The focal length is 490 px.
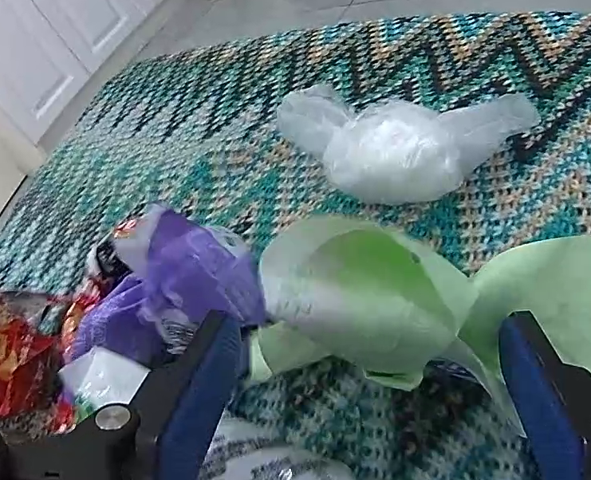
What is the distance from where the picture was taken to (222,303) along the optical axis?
144 mm

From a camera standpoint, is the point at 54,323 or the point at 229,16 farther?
the point at 229,16

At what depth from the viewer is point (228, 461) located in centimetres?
11.7

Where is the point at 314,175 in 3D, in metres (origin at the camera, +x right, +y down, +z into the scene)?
(0.008, -0.027, 0.205)

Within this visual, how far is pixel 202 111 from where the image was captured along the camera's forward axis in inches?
11.33

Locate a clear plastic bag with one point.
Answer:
[395, 151]

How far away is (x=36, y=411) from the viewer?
214 mm

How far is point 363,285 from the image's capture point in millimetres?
101

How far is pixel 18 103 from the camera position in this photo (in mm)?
1537

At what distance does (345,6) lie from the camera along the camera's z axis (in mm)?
1314

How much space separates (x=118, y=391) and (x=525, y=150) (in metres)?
0.156

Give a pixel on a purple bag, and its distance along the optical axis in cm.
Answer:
(187,270), 14.3 cm

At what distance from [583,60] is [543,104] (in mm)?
31

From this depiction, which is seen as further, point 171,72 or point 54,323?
point 171,72

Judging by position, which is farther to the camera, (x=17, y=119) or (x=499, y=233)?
(x=17, y=119)

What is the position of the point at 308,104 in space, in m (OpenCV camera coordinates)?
(0.004, -0.053, 0.188)

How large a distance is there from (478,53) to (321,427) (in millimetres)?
169

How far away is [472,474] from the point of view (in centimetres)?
11.2

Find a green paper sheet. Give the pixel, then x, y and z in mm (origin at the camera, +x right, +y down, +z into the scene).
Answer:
[379,294], at (17, 11, 100)

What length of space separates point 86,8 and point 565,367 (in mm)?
2036
